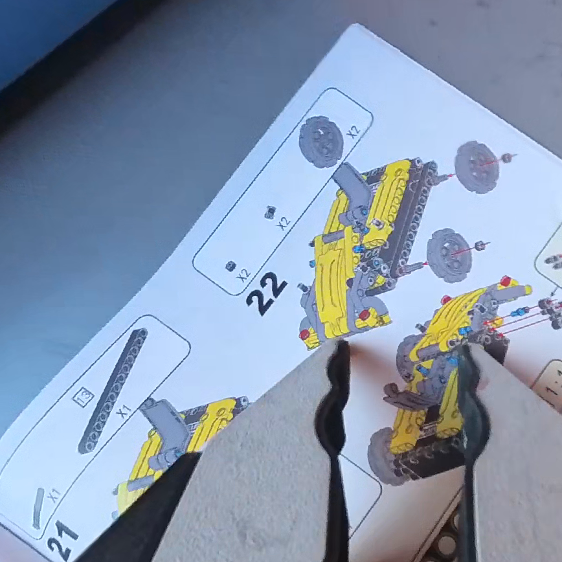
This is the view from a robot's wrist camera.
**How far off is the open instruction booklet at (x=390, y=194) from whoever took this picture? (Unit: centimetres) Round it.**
17 centimeters

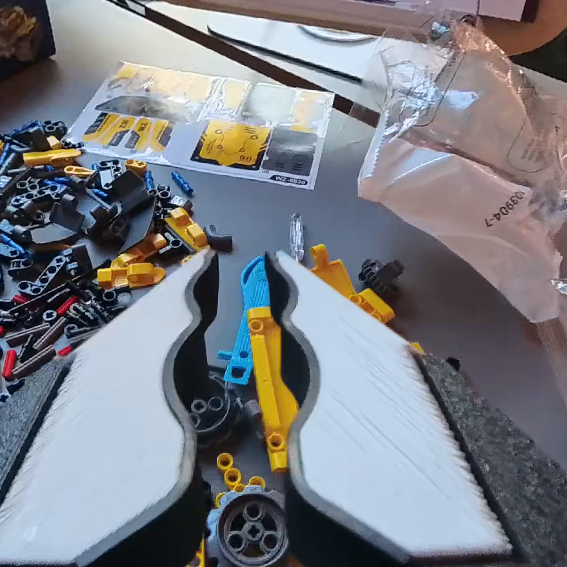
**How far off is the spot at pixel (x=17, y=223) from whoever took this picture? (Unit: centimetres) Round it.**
32 centimeters

